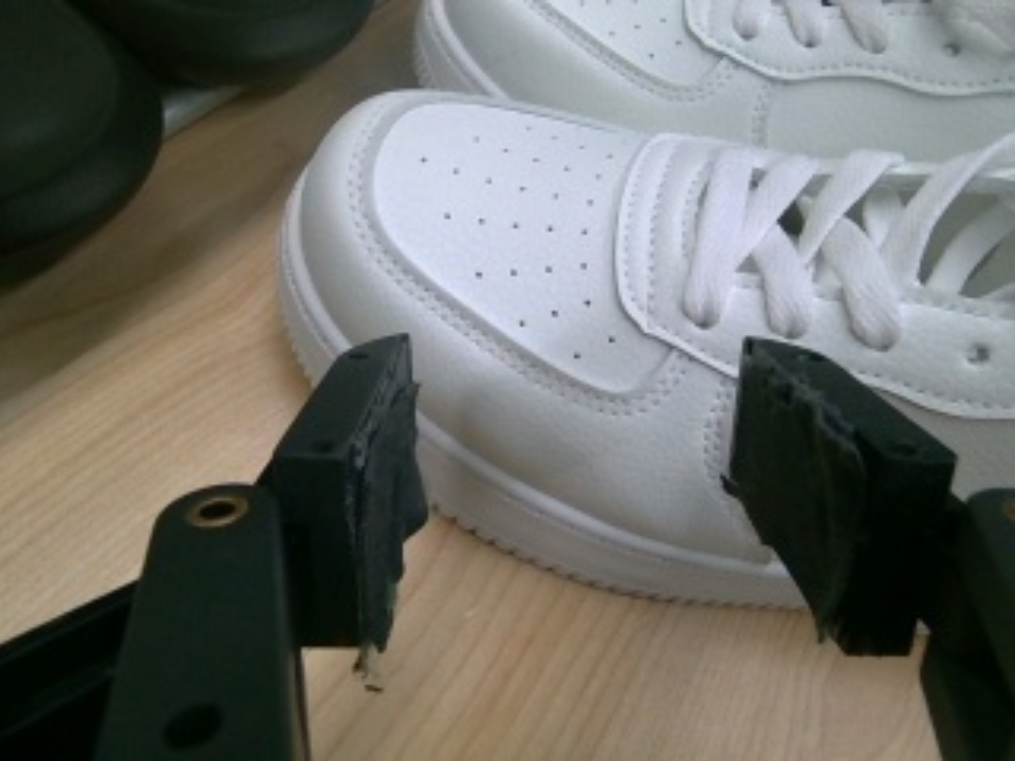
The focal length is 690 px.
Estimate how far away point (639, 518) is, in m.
0.139
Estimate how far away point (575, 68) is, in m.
0.190
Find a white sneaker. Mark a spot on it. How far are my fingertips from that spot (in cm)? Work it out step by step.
Where the fingertips would meet: at (569, 392), depth: about 11.2 cm
White sneaker: at (524, 233), depth: about 14.0 cm
Forward = object depth - fingertip depth = 14.0 - 11.2 = 2.8 cm
Right of the fingertips: about -0.6 cm
Down from the fingertips: about -3.2 cm
Straight-line distance = sqrt(forward^2 + right^2 + down^2) = sqrt(2.8^2 + (-0.6)^2 + (-3.2)^2) = 4.3 cm
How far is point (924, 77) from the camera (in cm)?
19.1
